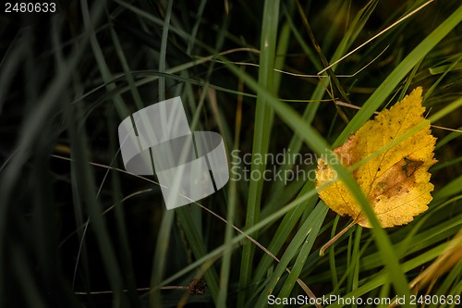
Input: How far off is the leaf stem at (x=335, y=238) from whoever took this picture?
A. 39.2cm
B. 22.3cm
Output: B
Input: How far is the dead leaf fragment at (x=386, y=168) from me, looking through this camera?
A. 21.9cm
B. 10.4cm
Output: A
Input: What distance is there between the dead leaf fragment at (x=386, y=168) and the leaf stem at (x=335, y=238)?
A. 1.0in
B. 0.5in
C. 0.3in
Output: A
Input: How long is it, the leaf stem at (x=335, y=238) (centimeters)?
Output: 1.5cm
